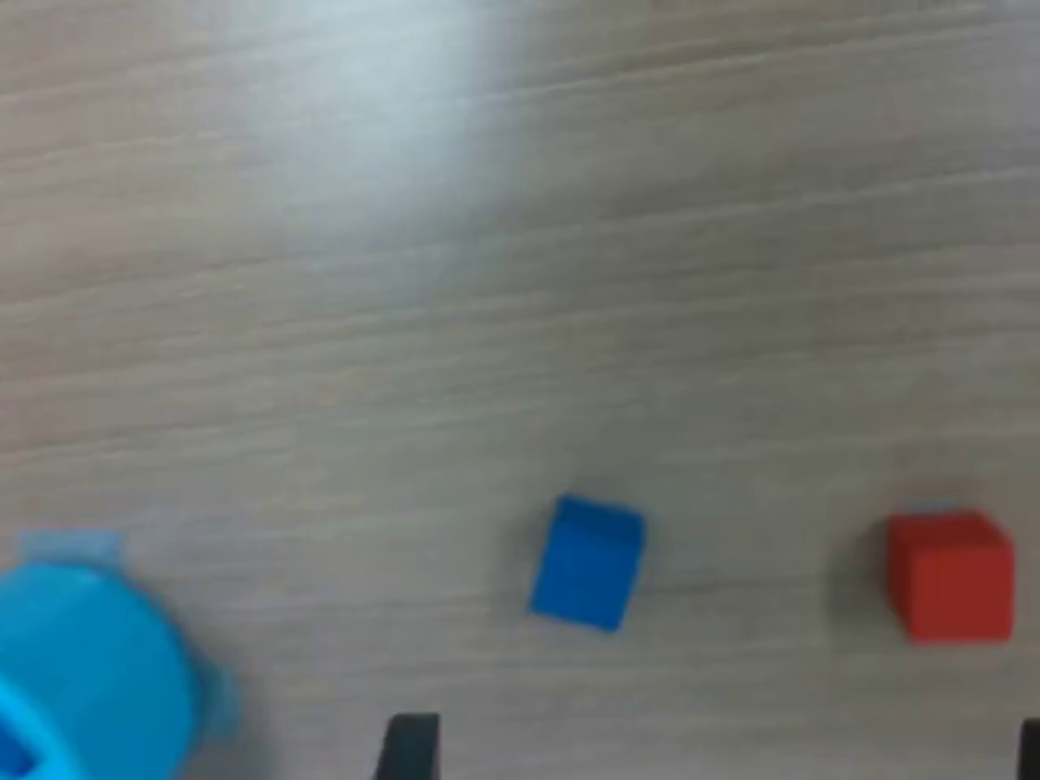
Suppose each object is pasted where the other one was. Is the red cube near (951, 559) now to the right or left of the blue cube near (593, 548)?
left
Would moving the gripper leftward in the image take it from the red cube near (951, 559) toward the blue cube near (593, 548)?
yes
